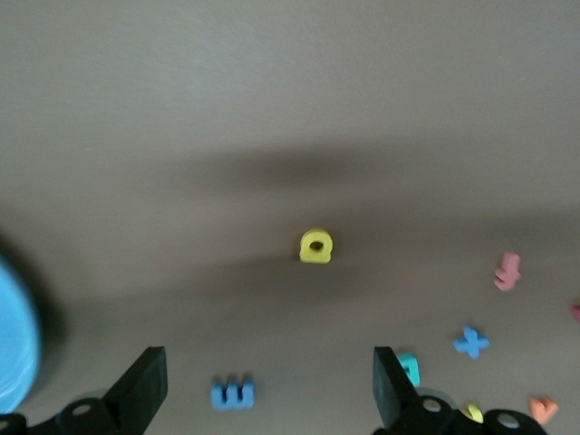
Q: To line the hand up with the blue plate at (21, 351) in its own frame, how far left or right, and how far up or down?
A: Left: 19.9 cm and down: 4.7 cm
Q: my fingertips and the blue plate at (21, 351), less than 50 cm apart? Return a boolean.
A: True
